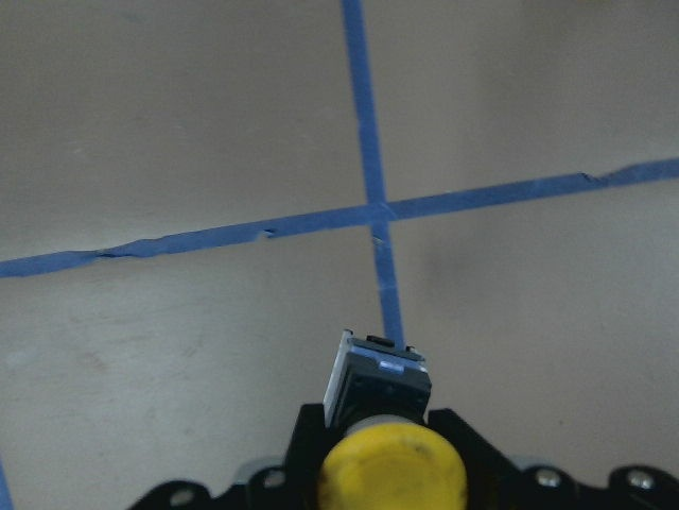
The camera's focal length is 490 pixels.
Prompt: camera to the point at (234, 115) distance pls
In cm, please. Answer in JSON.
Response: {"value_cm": 26}

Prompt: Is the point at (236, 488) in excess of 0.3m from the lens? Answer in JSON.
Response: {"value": false}

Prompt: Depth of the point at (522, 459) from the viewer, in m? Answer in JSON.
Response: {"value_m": 0.27}

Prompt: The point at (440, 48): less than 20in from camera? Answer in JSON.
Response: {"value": true}

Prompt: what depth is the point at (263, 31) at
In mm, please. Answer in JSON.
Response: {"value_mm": 251}

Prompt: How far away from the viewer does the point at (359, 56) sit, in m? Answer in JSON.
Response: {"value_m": 0.25}

